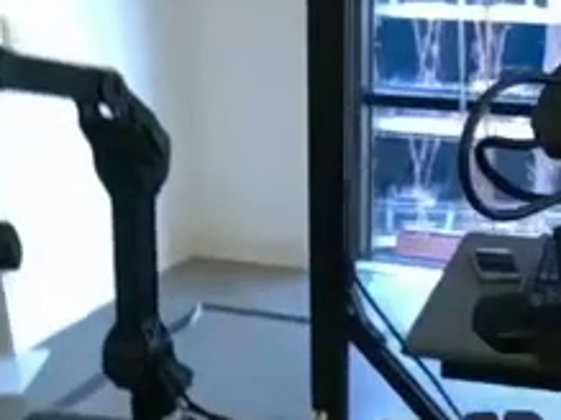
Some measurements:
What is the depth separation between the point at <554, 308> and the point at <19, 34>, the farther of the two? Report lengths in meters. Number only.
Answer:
3.01
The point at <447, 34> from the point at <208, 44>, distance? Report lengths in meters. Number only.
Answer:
1.12
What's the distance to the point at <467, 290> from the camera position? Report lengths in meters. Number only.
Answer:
1.41
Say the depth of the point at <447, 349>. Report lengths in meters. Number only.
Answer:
1.20
